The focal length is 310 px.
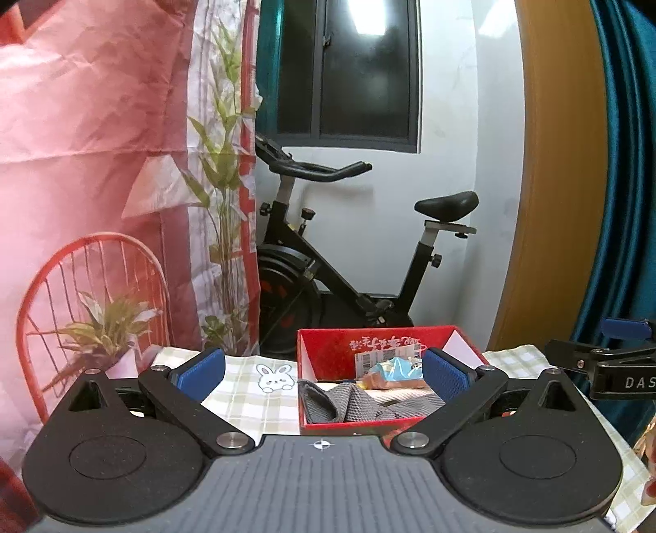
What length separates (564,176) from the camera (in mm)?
632

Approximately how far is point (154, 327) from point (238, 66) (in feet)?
2.64

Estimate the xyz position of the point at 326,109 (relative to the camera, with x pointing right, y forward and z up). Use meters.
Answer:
(0.018, 1.384, 0.850)

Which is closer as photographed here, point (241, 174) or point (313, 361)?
point (313, 361)

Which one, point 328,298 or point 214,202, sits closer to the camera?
point 214,202

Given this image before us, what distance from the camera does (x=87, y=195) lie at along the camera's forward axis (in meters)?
0.39

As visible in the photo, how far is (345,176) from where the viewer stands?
2.931 feet

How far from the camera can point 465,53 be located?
102.6 centimetres

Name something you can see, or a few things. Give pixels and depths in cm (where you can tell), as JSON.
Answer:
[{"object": "checked tablecloth", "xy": [250, 394], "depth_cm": 53.9}, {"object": "grey knitted cloth", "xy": [349, 408], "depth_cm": 36.2}, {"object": "blue curtain", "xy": [623, 205]}, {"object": "exercise bike", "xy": [326, 269], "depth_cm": 122.6}, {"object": "blue snack packet", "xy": [396, 371], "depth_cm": 43.3}, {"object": "red cardboard box", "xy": [328, 357], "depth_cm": 54.9}]

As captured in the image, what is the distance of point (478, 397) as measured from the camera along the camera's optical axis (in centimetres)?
7.5

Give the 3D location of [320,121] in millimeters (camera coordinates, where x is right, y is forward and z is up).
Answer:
(-9, 1410, 786)

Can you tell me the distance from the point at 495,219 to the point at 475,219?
18.7cm

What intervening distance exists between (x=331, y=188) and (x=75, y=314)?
119.4 centimetres

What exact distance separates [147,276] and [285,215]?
0.68 metres

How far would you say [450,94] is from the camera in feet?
3.69

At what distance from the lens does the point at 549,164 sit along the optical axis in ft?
2.08

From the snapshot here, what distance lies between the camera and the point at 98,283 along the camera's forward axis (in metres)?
0.44
